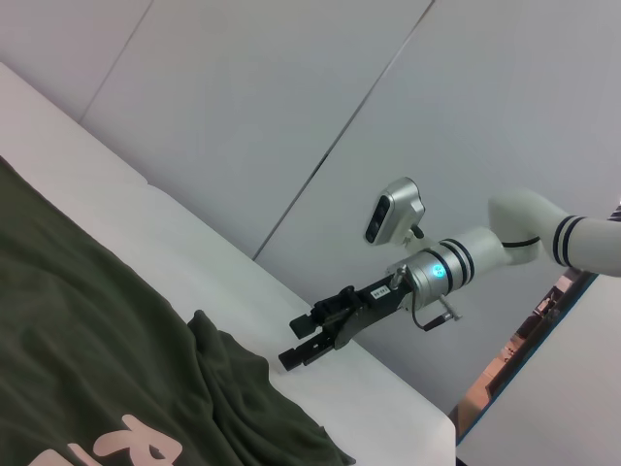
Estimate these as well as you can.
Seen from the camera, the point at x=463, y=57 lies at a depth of 33.6 in.
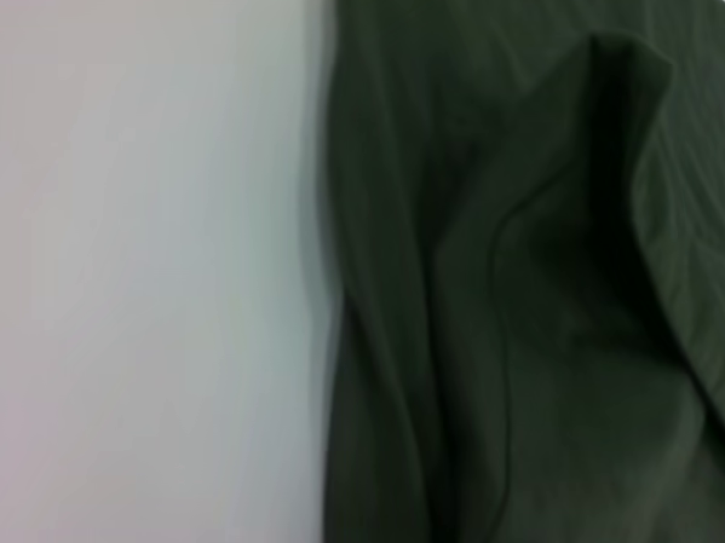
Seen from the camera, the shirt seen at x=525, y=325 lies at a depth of 9.9 in.
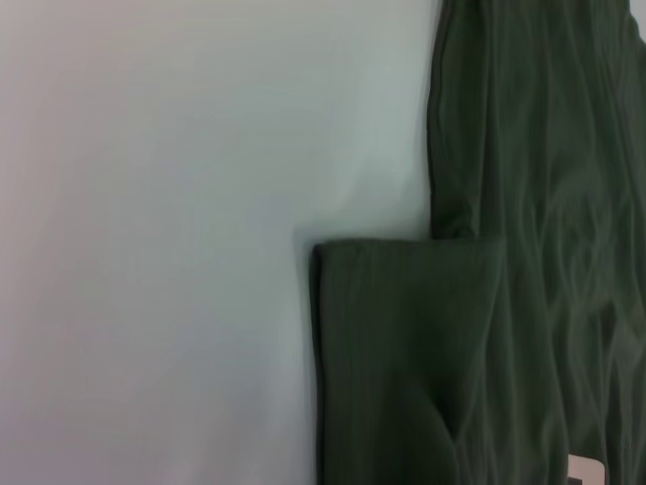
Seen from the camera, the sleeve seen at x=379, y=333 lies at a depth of 8.0 in.
